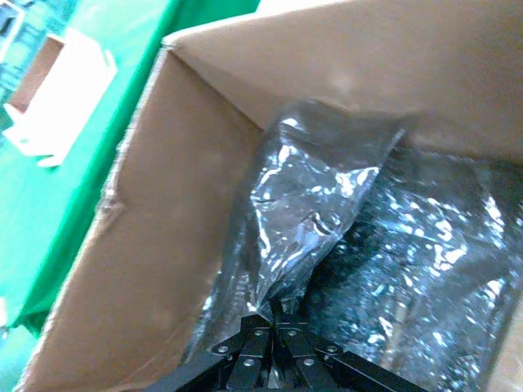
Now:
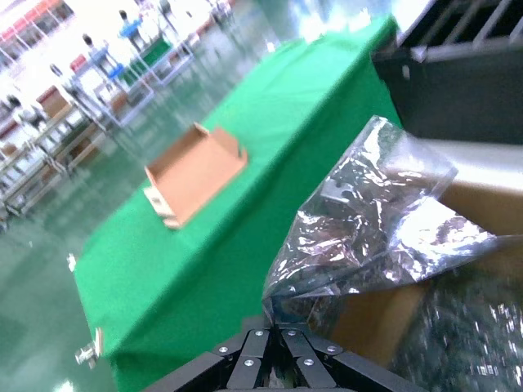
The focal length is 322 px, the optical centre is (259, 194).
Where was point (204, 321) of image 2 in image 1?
hidden
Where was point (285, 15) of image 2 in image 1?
out of view
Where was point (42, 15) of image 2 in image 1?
out of view
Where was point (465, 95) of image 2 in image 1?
out of view
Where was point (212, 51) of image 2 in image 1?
out of view
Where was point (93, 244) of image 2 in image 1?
out of view
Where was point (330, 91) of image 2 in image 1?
out of view
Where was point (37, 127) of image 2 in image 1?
out of view
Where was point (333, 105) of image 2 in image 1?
out of view
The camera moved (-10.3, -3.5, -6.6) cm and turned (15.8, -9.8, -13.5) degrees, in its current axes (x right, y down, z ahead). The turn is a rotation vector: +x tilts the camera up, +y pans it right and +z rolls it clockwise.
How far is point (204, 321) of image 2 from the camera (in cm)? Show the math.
Match in image 1: hidden, so can't triangulate
Depth by eye ≈ 74.7 cm
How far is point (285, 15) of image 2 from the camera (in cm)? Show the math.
Match in image 1: out of view, so can't triangulate
Depth by eye ≈ 493.6 cm
